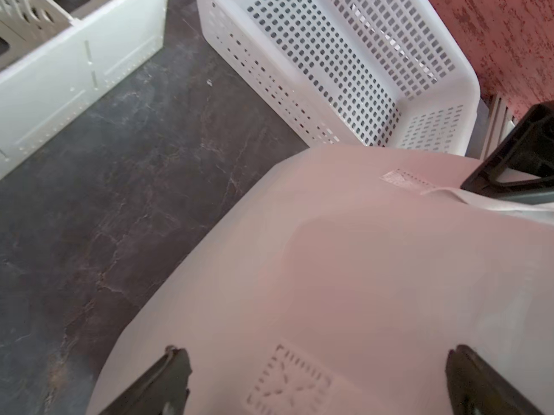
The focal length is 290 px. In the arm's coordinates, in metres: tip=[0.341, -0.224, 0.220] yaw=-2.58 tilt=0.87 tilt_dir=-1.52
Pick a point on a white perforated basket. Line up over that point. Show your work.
White perforated basket: at (322, 21)
Where the gripper would land: (206, 309)
Gap right in the picture ≈ 0.121 m
Gap up in the picture ≈ 0.359 m
Picture right, in the arm's axes = (cos(yaw), sin(yaw)) = (cos(-2.58), sin(-2.58)) = (-0.846, -0.533)
Picture up, in the arm's axes = (-sin(yaw), cos(yaw)) = (0.533, -0.846)
Move = gap right · picture right + gap up · picture up = 0.121 · (-0.846, -0.533) + 0.359 · (0.533, -0.846) = (0.089, -0.368) m
Target = tip + move = (0.341, -0.224) + (0.089, -0.368) = (0.430, -0.592) m
Distance to move = √(0.089² + (-0.368)²) = 0.379 m
Already lined up (within 0.02 m)? 0.379 ≥ 0.02, so no
